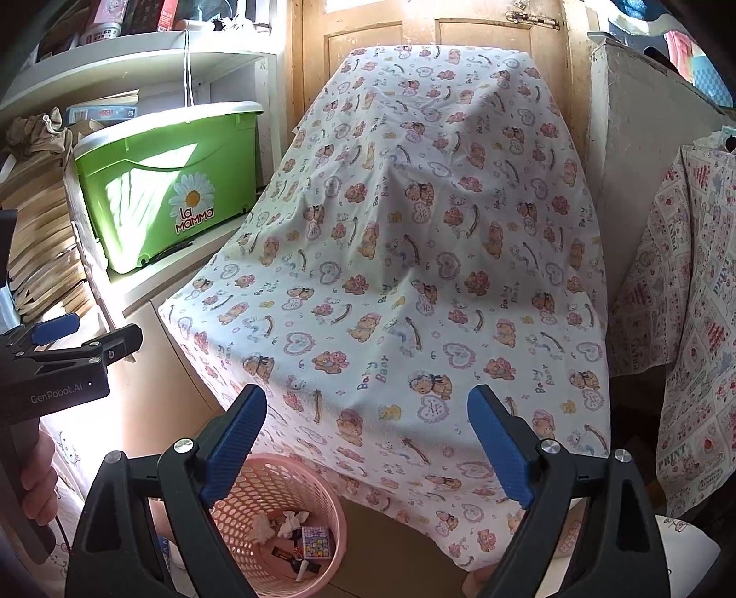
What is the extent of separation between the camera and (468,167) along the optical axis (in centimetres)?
33.2

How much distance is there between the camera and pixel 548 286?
0.327 meters

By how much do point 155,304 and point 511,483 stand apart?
1.829 ft

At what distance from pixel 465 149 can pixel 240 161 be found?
1.606 ft

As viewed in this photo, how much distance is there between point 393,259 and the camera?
35.1cm

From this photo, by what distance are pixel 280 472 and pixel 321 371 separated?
27.2 cm

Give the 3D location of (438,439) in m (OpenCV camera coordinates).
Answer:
(0.054, 0.099, 0.196)

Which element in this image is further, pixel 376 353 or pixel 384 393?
pixel 376 353

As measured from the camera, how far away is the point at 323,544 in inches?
15.65

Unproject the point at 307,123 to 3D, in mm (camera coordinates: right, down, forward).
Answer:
(-120, -374, 467)

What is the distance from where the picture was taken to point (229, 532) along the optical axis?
340 mm

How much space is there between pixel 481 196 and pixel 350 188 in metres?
0.179

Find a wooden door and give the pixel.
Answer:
(432,27)

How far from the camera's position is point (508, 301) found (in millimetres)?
331

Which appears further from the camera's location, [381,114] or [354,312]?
[381,114]

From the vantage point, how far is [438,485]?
24.1 centimetres

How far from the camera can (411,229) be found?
13.81 inches

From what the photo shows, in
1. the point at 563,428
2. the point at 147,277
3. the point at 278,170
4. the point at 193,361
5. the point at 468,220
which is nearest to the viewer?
the point at 563,428

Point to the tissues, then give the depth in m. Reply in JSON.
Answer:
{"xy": [289, 522], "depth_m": 0.431}
